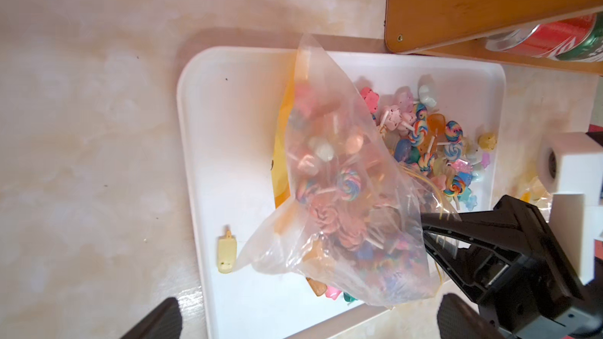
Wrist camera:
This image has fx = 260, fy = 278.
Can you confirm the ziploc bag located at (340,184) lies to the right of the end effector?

yes

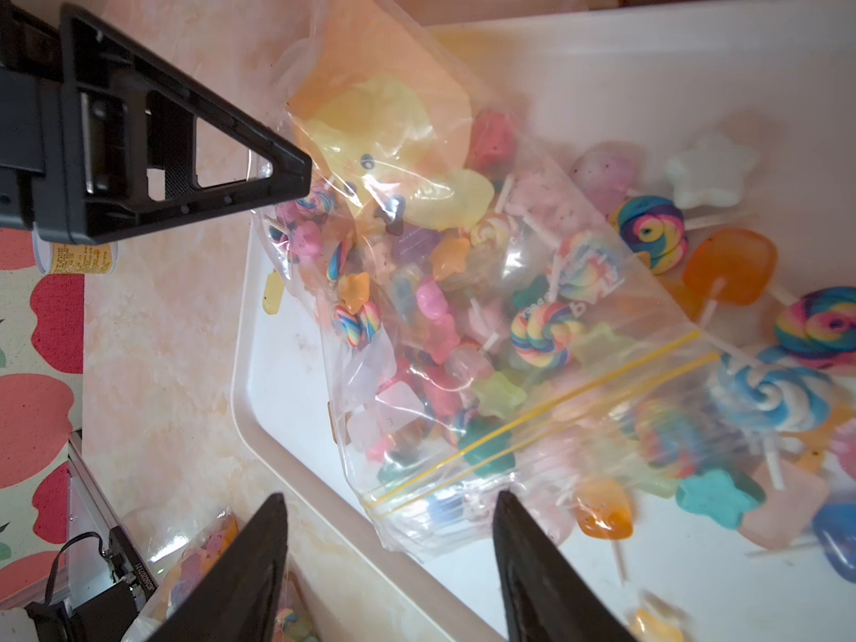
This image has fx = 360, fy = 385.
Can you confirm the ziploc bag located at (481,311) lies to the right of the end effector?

yes

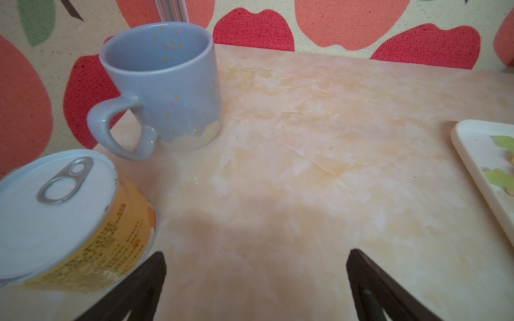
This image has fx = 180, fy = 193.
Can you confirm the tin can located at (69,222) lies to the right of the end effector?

no

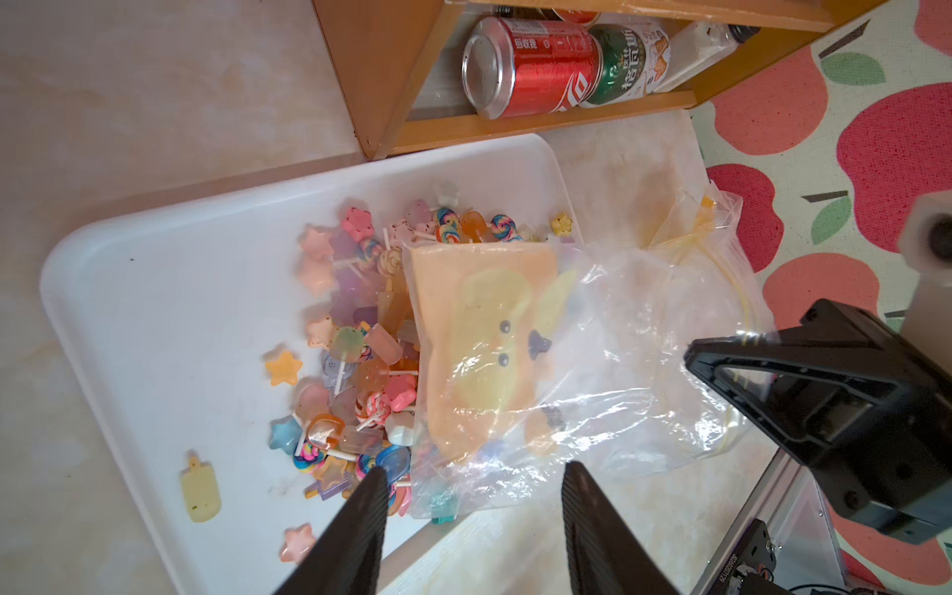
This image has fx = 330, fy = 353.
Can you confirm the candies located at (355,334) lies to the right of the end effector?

no

